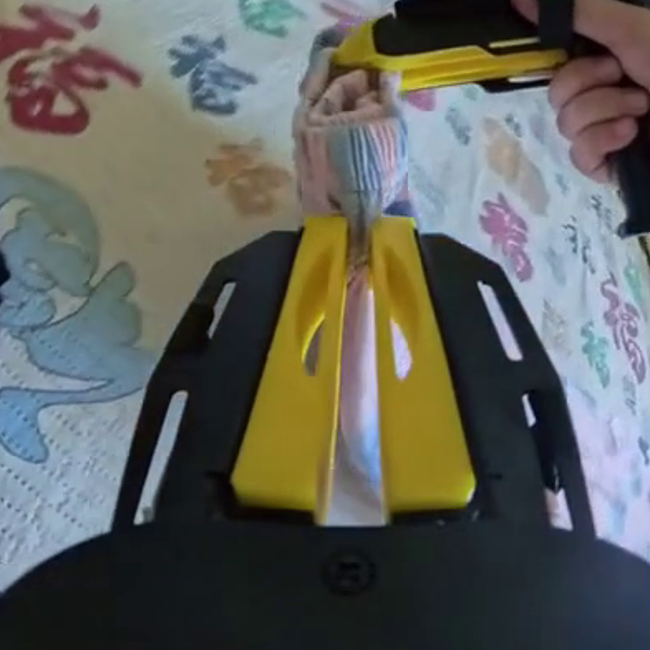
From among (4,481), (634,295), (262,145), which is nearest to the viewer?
(4,481)

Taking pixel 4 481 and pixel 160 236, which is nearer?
pixel 4 481

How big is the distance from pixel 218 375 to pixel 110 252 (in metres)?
0.27

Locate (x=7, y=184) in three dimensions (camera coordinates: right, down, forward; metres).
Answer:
(-0.223, -0.084, 0.270)

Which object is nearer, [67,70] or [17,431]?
[17,431]

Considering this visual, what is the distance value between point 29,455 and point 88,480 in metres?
0.04

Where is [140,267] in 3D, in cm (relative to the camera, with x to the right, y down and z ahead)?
(-13.4, -3.7, 32.2)

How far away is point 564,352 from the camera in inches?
25.77

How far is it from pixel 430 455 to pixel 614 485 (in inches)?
29.14

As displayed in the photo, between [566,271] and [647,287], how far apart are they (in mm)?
591

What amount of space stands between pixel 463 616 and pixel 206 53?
48.2 cm

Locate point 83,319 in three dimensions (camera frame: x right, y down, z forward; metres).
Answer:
(-0.161, 0.002, 0.291)

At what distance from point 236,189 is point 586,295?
0.69 metres

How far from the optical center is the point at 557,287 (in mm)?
717

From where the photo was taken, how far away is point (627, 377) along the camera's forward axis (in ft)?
2.62

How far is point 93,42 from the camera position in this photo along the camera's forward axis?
32.5 cm

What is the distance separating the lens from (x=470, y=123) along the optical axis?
0.71 meters

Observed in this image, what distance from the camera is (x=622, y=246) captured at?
1.06 m

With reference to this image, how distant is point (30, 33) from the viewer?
286 millimetres

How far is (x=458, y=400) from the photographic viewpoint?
7.9cm

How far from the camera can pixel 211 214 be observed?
365 mm

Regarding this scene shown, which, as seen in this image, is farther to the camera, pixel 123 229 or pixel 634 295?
pixel 634 295

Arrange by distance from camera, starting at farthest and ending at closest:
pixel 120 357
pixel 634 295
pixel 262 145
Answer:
pixel 634 295, pixel 262 145, pixel 120 357
